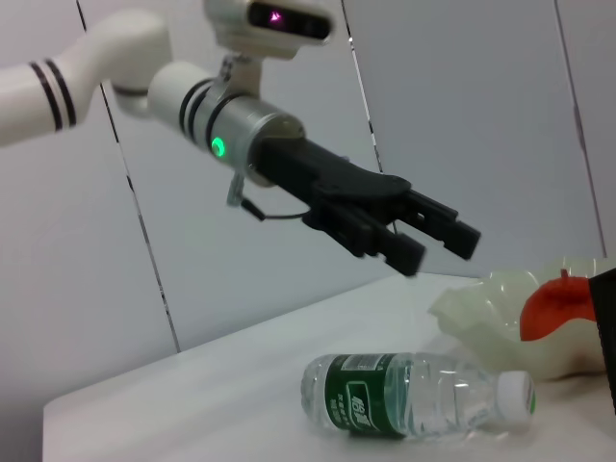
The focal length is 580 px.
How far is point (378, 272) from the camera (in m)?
1.013
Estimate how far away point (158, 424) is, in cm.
60.8
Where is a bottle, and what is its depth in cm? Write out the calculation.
Pixel: (414, 395)
Endpoints: (301, 396), (534, 396)
Size in pixels = 534 - 301 = 233 px
Actual size ~ 17.7 cm
Distance from the camera = focal length * actual size / size in pixels = 580 * 17.7 / 233 = 44.1 cm
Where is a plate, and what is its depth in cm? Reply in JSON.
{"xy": [481, 309], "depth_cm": 60.4}
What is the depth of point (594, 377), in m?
0.471
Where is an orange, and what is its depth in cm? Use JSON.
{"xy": [557, 309], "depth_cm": 48.8}
